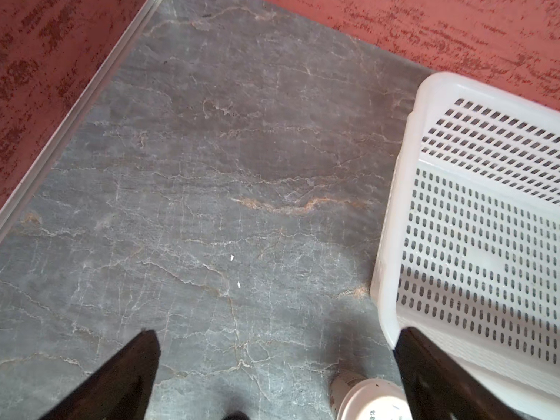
**Question:** In the eye-in-hand camera, how far vertically is the small round white-lidded yogurt cup from the gripper's approach line? Answer in cm.
**Answer:** Down by 13.2 cm.

**Question:** Compute the lateral displacement of the basket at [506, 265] from the center of the fingertips. Answer in cm.
**Answer:** Right by 29.2 cm.

**Question:** How far forward, along the gripper's axis, is the small round white-lidded yogurt cup from the tips of the jaws? Answer in cm.
**Answer:** 4.5 cm.

**Question:** Please estimate how far the basket lies ahead of the gripper tips along its pointing axis. Answer in cm.
**Answer:** 18.6 cm.

